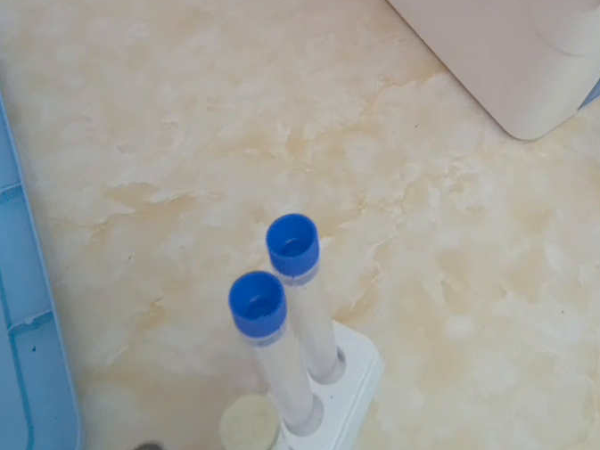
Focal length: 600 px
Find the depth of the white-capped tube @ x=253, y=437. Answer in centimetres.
About 17.2 cm.
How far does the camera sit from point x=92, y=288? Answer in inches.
About 14.4 in.
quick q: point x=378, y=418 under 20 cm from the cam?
No.
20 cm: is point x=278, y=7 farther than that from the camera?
Yes.
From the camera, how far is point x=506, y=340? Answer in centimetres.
About 34.1 cm.
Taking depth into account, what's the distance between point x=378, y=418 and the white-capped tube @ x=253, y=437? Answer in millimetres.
About 171 mm.
